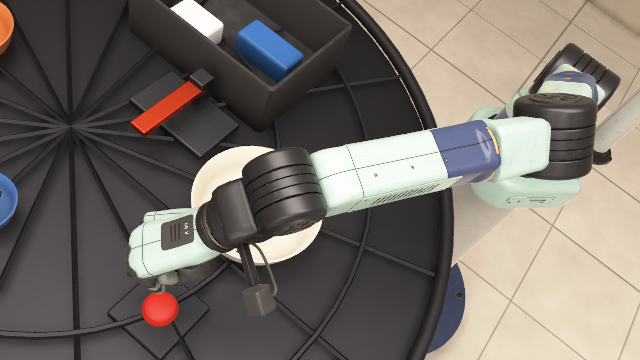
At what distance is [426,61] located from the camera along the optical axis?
98.43 inches

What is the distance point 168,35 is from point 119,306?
1.537 feet

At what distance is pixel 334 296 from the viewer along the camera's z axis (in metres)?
0.914

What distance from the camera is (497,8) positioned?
2.838 m

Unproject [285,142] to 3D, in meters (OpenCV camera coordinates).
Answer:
(-0.061, -0.066, 1.044)

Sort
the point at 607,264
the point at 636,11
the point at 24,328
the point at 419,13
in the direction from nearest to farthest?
1. the point at 24,328
2. the point at 607,264
3. the point at 419,13
4. the point at 636,11

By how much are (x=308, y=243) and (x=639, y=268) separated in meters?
1.825

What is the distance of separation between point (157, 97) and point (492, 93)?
183.1 centimetres

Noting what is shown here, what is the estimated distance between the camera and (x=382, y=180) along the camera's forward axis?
615 millimetres

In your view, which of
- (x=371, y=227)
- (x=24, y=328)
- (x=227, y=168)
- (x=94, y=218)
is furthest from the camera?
(x=371, y=227)

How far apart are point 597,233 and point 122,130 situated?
1.902m

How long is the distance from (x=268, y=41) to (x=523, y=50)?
196.5 cm

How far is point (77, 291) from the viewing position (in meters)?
0.801

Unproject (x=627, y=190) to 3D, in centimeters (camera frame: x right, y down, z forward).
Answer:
(125.6, 4.3, 241.6)

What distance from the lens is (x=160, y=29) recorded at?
3.333ft

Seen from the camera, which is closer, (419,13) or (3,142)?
(3,142)

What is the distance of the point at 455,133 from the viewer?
0.671 m

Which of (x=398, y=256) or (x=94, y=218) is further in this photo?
(x=398, y=256)

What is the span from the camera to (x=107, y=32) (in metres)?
1.066

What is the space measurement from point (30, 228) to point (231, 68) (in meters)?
0.387

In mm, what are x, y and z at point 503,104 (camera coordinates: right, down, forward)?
(772, -318, 2488)

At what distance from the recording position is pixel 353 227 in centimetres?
98.9
